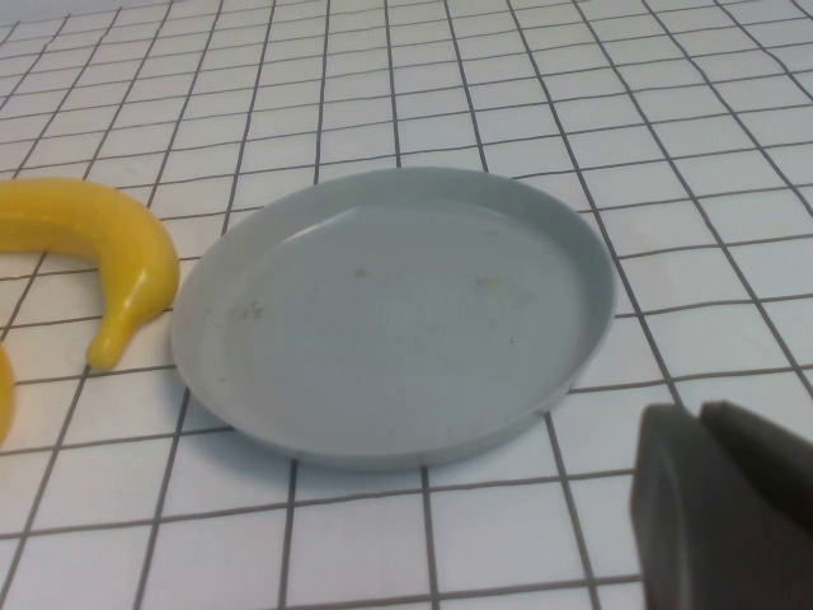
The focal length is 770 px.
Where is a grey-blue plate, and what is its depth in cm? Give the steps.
Position in the image: (395, 324)
Edges: (172, 318), (612, 318)
Span in pixels = 612 − 172 = 440 px
Real span ≈ 18.4 cm
Distance = focal length × real span / span in pixels = 770 × 18.4 / 440 = 32.2 cm
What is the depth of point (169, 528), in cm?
27.6
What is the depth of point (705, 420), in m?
0.11
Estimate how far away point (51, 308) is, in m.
0.38
